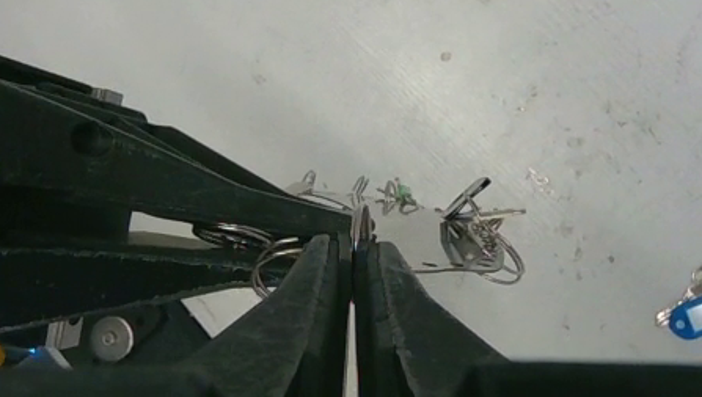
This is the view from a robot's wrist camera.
- the spot at 51,254 observed depth: 15.3 centimeters
- the spot at 663,104–the spot at 536,272 distance: 13.5 centimeters
- estimated 3D distance, the spot at 132,278 to the spot at 536,22: 35.5 centimeters
